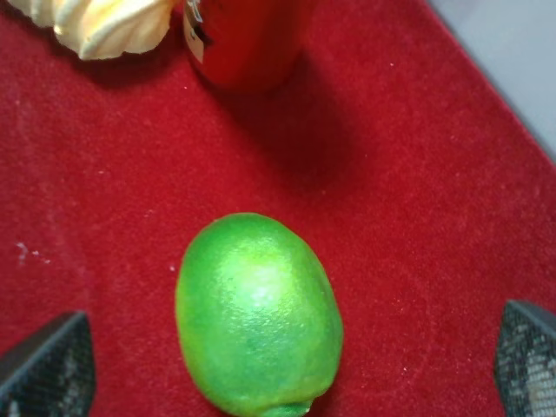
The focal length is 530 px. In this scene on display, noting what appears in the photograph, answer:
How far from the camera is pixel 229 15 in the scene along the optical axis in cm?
20.3

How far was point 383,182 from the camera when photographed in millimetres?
272

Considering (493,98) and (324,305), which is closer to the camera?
(324,305)

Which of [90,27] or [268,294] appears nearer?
[268,294]

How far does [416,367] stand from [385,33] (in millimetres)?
176

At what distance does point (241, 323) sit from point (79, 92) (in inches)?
5.62

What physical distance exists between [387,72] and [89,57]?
15.1 centimetres

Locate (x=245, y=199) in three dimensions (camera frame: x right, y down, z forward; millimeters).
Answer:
(-17, -5, 256)

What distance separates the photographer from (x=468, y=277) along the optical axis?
0.269m

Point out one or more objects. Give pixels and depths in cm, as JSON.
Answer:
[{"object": "lime", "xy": [258, 314], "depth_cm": 18.4}]

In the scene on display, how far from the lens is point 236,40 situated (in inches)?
8.59

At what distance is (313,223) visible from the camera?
0.854 ft

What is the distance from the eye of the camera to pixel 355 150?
0.273 metres

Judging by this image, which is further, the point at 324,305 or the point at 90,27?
the point at 90,27

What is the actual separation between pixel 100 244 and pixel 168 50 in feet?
0.333

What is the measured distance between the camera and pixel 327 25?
0.285 metres

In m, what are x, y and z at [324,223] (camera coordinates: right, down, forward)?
(0.022, 0.007, 0.261)

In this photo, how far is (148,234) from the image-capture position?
0.801 ft
